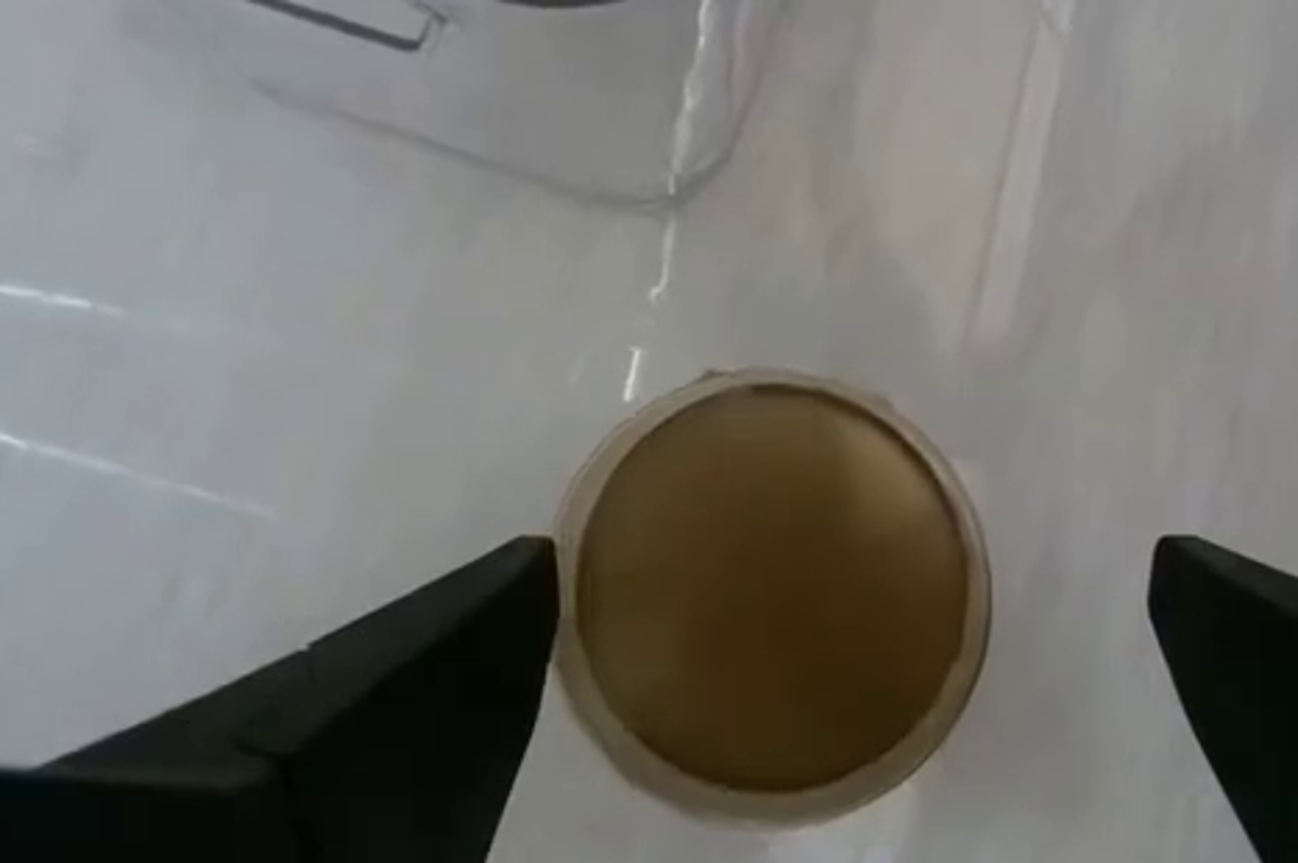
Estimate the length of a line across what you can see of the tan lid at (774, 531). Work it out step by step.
Real span: about 5.7 cm
Opposite edges: (774, 374), (774, 817)
Span in the image = 817 - 374 = 443 px
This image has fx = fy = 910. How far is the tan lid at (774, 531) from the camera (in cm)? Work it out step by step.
Distance from the camera = focal length * real span / span in the image = 910 * 5.7 / 443 = 11.7 cm
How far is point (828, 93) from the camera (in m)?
0.248
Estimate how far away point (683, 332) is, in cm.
23.5
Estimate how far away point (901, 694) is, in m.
0.117
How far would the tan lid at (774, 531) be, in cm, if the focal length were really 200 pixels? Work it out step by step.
Distance from the camera = focal length * real span / span in the image = 200 * 5.7 / 443 = 2.6 cm
